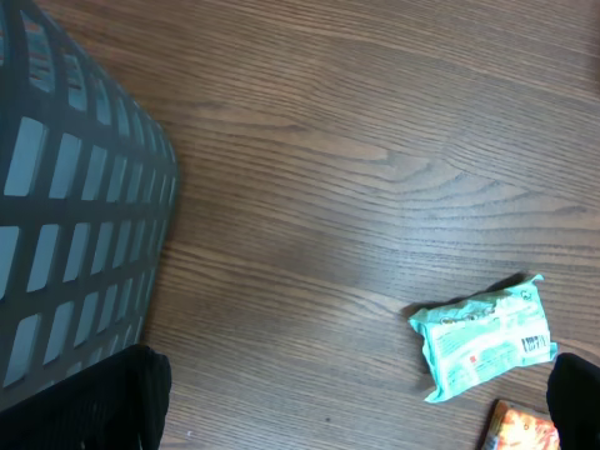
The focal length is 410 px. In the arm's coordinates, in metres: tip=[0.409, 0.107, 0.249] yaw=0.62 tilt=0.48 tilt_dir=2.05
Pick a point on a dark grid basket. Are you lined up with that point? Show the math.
Dark grid basket: at (68, 176)
Going straight down, the gripper lands at: (333, 270)
Offset right in the picture ≈ -0.108 m
Offset up in the picture ≈ 0.053 m
Picture right, in the arm's axes = (cos(yaw), sin(yaw)) = (cos(0.62), sin(0.62)) = (0.814, 0.581)
Picture up, in the arm's axes = (-sin(yaw), cos(yaw)) = (-0.581, 0.814)
Move = offset right * picture right + offset up * picture up = -0.108 * (0.814, 0.581) + 0.053 * (-0.581, 0.814) = (-0.119, -0.020) m
Target = tip + move = (0.409, 0.107) + (-0.119, -0.020) = (0.290, 0.087) m
Length of the move = sqrt((-0.119)^2 + (-0.020)^2) = 0.121 m
Lined up (within 0.02 m)? 0.121 >= 0.02, so no
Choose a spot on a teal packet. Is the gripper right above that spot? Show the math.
Teal packet: at (486, 331)
Going straight down, the gripper lands at: (333, 270)
Offset right in the picture ≈ 0.126 m
Offset up in the picture ≈ -0.048 m
Picture right, in the arm's axes = (cos(yaw), sin(yaw)) = (cos(0.62), sin(0.62)) = (0.814, 0.581)
Picture up, in the arm's axes = (-sin(yaw), cos(yaw)) = (-0.581, 0.814)
Move = offset right * picture right + offset up * picture up = 0.126 * (0.814, 0.581) + (-0.048) * (-0.581, 0.814) = (0.130, 0.034) m
Target = tip + move = (0.409, 0.107) + (0.130, 0.034) = (0.539, 0.141) m
Length of the move = sqrt(0.130^2 + 0.034^2) = 0.134 m
Lined up (within 0.02 m)? 0.134 >= 0.02, so no
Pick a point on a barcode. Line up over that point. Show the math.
Barcode: at (534, 343)
Going straight down, the gripper lands at: (333, 270)
Offset right in the picture ≈ 0.170 m
Offset up in the picture ≈ -0.060 m
Picture right, in the arm's axes = (cos(yaw), sin(yaw)) = (cos(0.62), sin(0.62)) = (0.814, 0.581)
Picture up, in the arm's axes = (-sin(yaw), cos(yaw)) = (-0.581, 0.814)
Move = offset right * picture right + offset up * picture up = 0.170 * (0.814, 0.581) + (-0.060) * (-0.581, 0.814) = (0.173, 0.050) m
Target = tip + move = (0.409, 0.107) + (0.173, 0.050) = (0.582, 0.157) m
Length of the move = sqrt(0.173^2 + 0.050^2) = 0.180 m
Lined up to begin with (within 0.02 m)? 0.180 >= 0.02, so no
